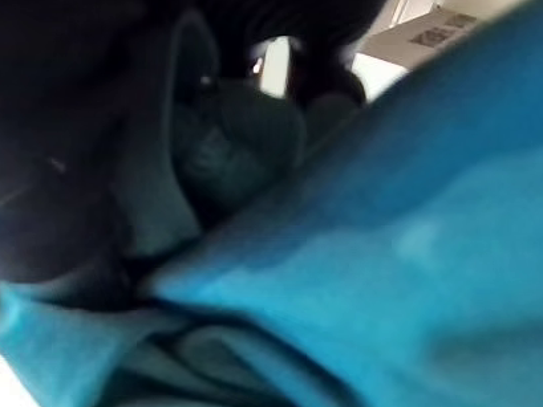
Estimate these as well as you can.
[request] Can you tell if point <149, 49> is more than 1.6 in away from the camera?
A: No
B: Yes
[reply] B: Yes
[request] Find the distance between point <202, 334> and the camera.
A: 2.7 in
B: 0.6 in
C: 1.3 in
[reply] A: 2.7 in
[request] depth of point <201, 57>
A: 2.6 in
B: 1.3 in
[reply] A: 2.6 in
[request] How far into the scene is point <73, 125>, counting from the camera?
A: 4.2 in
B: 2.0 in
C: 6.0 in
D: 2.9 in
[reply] B: 2.0 in
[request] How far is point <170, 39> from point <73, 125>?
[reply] 0.7 in
